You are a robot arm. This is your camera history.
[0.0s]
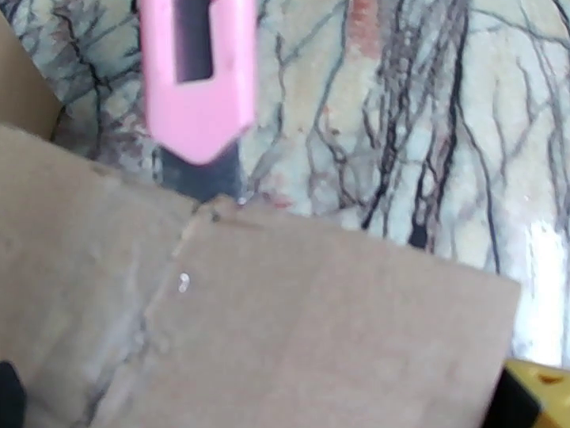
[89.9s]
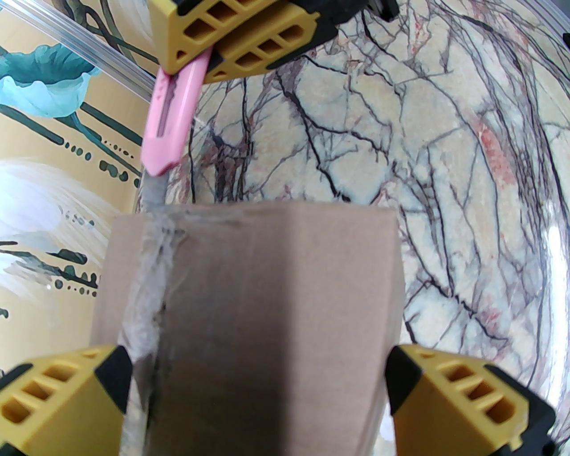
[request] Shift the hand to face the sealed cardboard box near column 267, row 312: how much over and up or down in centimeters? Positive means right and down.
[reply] 0.8, -1.9
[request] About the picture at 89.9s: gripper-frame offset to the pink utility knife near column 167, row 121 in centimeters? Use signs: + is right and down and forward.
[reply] -3.1, -6.6, 6.2
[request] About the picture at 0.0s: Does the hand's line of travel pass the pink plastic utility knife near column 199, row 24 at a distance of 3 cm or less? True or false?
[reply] false
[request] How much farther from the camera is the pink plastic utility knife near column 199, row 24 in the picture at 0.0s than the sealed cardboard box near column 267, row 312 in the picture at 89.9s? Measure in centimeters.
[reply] 3.0
